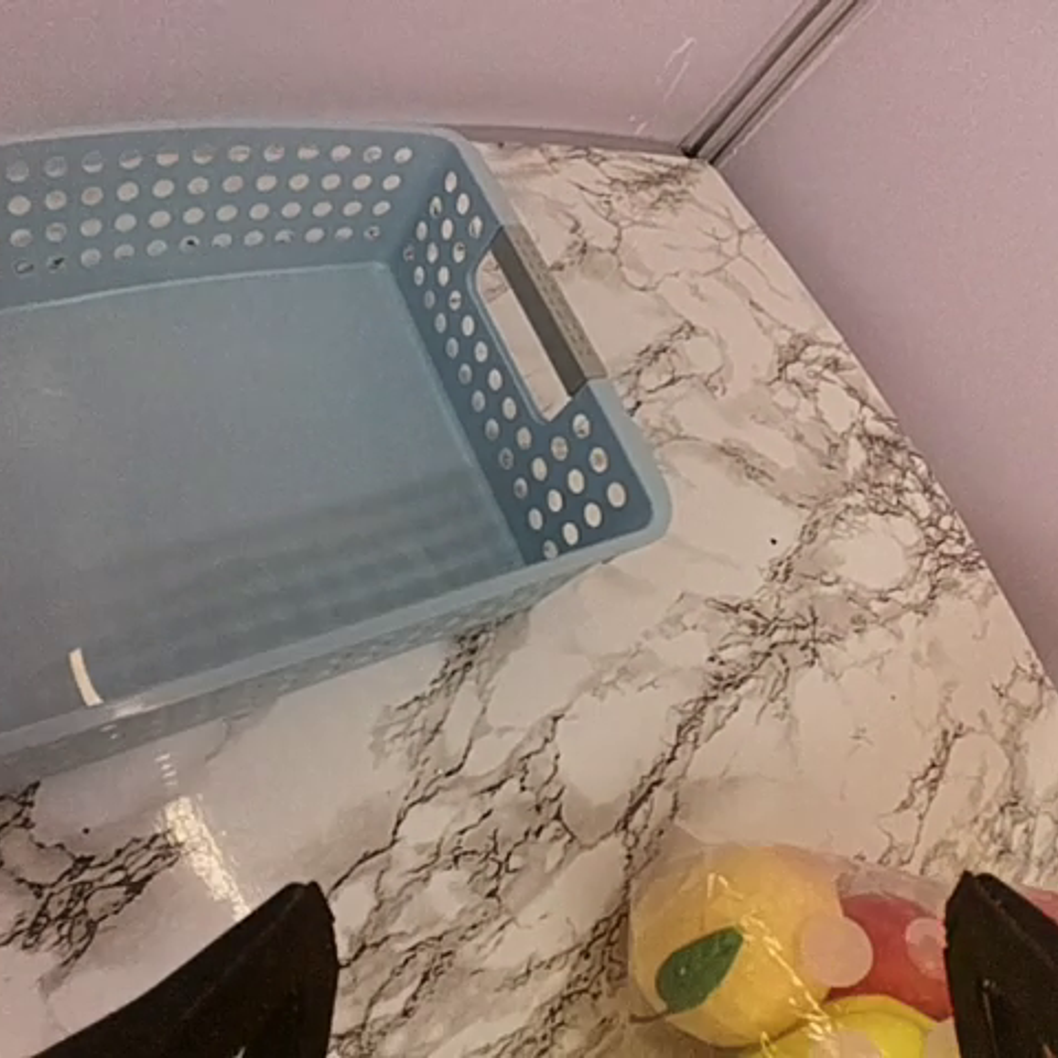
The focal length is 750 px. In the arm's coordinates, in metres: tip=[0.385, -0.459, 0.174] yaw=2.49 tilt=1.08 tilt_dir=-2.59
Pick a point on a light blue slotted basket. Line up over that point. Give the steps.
Light blue slotted basket: at (239, 457)
Where the gripper would land: (363, 935)
Error right in the image ≈ -0.076 m
Error up in the image ≈ 0.167 m
Image right, in the arm's axes = (cos(yaw), sin(yaw)) = (cos(2.49), sin(2.49)) = (-0.795, 0.606)
Image up, in the arm's axes = (-sin(yaw), cos(yaw)) = (-0.606, -0.795)
Move = error right × image right + error up × image up = -0.076 × (-0.795, 0.606) + 0.167 × (-0.606, -0.795) = (-0.041, -0.179) m
New position = tip + move = (0.385, -0.459) + (-0.041, -0.179) = (0.344, -0.638) m
Length of the move = √((-0.041)² + (-0.179)²) = 0.184 m
Lined up before the move (within 0.02 m)? 0.184 ≥ 0.02, so no
